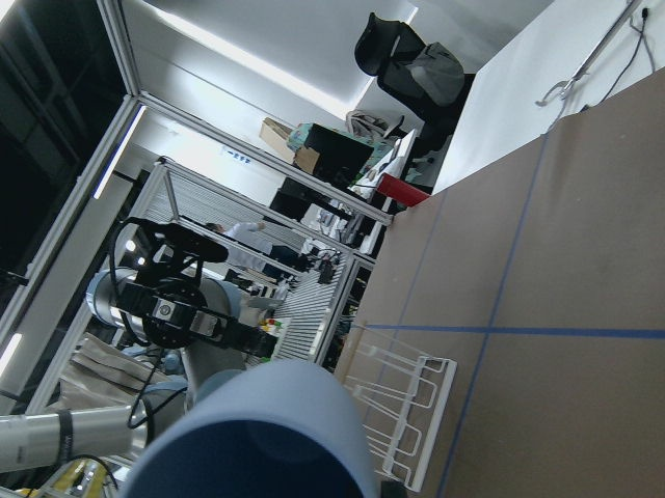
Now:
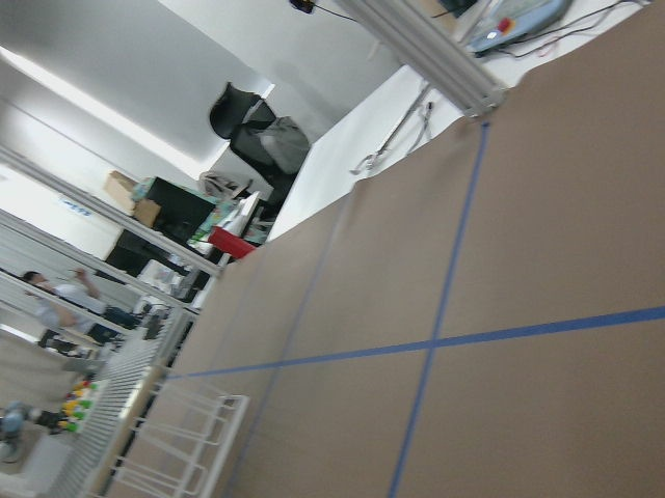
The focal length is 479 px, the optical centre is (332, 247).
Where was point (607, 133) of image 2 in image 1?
out of view
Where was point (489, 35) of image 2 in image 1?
out of view
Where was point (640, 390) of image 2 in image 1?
out of view
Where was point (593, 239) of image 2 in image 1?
out of view
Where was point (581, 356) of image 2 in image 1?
out of view
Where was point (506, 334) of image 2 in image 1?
out of view
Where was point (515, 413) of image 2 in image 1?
out of view
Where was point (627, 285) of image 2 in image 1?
out of view
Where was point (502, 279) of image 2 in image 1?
out of view
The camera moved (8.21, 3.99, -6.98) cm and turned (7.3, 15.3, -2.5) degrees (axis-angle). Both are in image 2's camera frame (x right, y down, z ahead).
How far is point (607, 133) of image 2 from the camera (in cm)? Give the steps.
Same point in image 1: out of view, so can't triangulate
Estimated depth ≈ 50.1 cm
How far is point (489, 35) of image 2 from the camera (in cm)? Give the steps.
Same point in image 1: out of view, so can't triangulate
Estimated depth ≈ 89.9 cm
